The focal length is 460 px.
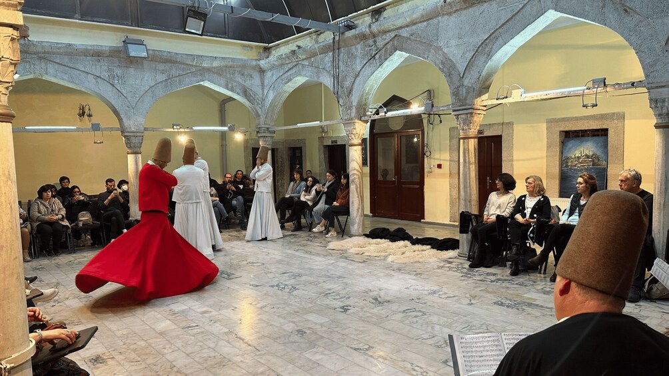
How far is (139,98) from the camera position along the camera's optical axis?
9172 mm

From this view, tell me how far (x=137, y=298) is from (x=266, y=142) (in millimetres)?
6225

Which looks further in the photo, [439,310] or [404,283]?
[404,283]

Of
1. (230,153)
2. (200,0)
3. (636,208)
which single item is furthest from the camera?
(230,153)

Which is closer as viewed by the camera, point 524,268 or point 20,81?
point 524,268

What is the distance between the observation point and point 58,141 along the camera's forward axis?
10969 millimetres

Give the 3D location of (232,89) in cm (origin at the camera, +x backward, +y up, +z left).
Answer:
(-1022, 219, 226)

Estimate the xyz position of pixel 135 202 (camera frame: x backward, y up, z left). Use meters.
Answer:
(-9.14, -0.29, 3.96)

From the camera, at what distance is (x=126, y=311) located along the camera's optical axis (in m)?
4.79

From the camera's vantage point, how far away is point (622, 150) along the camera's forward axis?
7.34m

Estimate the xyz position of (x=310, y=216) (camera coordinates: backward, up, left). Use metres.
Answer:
(-9.86, -0.61, 0.51)

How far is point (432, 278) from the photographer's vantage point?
5781mm

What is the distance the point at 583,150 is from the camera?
308 inches

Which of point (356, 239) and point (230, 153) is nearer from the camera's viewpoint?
point (356, 239)

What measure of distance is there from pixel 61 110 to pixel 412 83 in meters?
8.36

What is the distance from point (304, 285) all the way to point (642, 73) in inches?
241

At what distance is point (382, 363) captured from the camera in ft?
11.0

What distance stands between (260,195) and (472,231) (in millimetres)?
3985

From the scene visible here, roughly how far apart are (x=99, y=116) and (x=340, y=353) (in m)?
10.4

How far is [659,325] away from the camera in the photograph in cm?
401

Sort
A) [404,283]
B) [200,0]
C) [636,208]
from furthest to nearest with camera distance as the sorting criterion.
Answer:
[200,0] > [404,283] > [636,208]

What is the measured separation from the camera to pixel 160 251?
16.8ft

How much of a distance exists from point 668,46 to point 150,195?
5.85 meters
